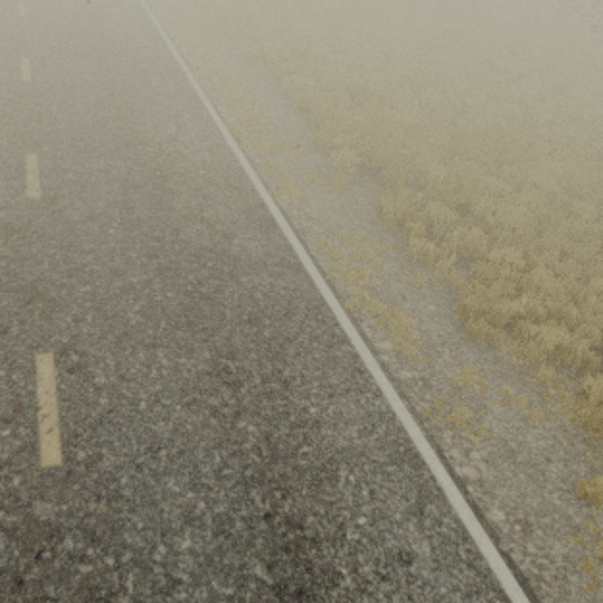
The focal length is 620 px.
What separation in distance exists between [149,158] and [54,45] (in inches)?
250

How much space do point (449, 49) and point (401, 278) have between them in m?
14.2

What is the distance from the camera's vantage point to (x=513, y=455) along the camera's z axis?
22.4ft

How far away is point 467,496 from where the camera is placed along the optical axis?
615 centimetres

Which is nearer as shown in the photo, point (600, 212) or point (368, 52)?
point (600, 212)

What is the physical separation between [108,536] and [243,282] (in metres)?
3.98

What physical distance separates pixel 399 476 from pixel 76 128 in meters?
8.71

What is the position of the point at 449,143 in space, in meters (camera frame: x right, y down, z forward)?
(3.25, -3.47, 13.60)

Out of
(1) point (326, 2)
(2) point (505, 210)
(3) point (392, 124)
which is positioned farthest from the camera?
(1) point (326, 2)

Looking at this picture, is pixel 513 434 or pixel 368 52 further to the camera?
pixel 368 52

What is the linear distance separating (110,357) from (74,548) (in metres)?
2.26

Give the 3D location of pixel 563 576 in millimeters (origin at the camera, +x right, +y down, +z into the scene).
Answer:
(2410, 2535, 5695)

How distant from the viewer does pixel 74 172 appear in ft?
32.4

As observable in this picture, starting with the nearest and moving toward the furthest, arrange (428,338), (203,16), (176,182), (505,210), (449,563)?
(449,563), (428,338), (176,182), (505,210), (203,16)

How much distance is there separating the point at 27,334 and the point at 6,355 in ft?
1.22

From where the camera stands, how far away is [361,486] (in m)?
5.90

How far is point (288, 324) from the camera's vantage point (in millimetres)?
7708

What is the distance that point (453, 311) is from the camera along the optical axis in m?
8.86

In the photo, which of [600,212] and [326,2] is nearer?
[600,212]

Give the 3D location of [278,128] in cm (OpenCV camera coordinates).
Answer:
(-50, -377, 1341)

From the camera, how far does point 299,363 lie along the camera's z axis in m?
7.16

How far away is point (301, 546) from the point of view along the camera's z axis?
527 cm

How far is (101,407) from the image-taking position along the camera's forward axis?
6.10 metres
